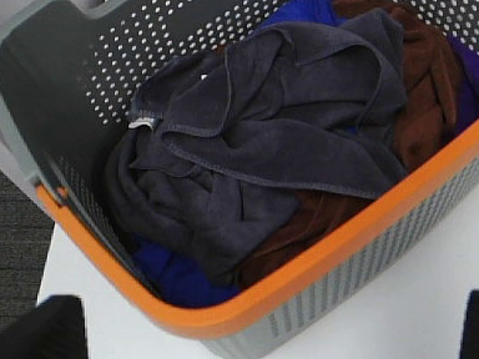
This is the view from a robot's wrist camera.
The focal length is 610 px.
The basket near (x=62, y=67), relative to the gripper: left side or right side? left
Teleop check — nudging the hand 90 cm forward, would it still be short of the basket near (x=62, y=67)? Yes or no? no
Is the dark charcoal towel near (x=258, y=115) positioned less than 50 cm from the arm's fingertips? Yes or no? yes
